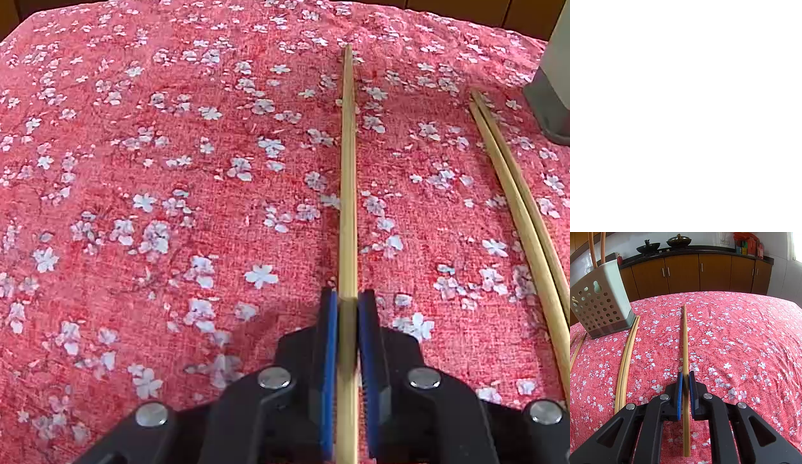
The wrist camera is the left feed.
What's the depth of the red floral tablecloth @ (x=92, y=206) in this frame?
6.1 inches

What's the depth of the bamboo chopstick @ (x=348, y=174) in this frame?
6.3 inches

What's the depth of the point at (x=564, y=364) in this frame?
4.3 inches

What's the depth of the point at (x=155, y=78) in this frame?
8.1 inches

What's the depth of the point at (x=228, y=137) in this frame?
7.0 inches

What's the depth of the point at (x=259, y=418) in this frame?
2.7 inches

